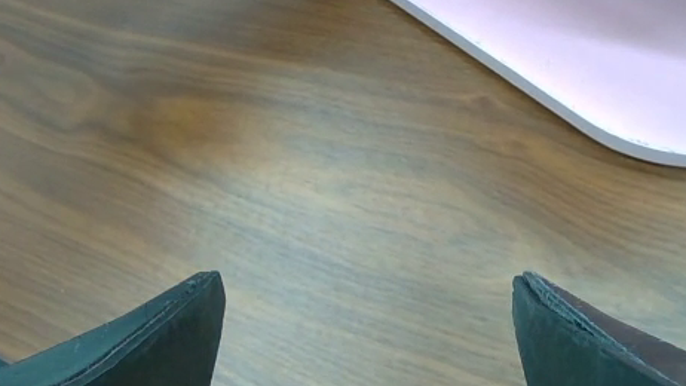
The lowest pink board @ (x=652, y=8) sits 24.4 cm from the gripper's fingertips.
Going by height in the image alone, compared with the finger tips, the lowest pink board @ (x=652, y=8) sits higher.
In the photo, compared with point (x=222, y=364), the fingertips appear higher.
